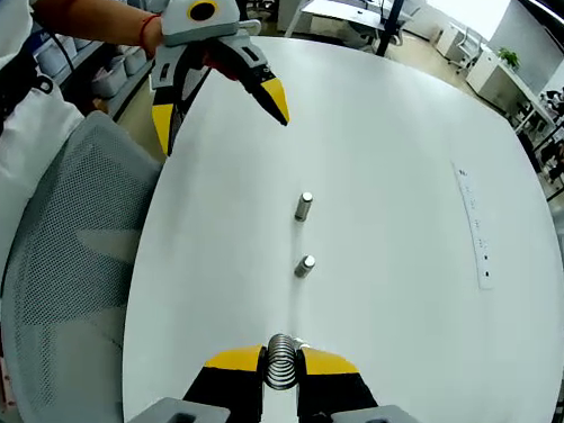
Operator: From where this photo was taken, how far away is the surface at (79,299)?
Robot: roughly 22.0 cm
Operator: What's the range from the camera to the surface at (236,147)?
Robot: roughly 38.4 cm
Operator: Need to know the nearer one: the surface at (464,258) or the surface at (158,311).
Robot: the surface at (158,311)
